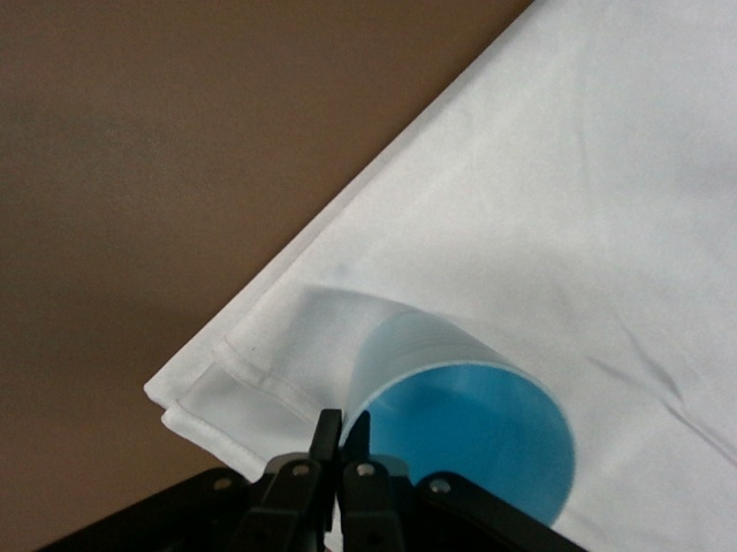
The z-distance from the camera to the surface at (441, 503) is 103 millimeters.
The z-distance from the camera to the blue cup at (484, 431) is 198 millimeters.
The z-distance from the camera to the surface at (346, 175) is 215 millimeters.
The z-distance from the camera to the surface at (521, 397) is 186 millimeters.
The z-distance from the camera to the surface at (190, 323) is 217 millimeters.
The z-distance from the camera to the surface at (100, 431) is 220 millimeters.
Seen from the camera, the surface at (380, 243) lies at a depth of 217 millimeters.
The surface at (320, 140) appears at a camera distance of 211 millimeters.
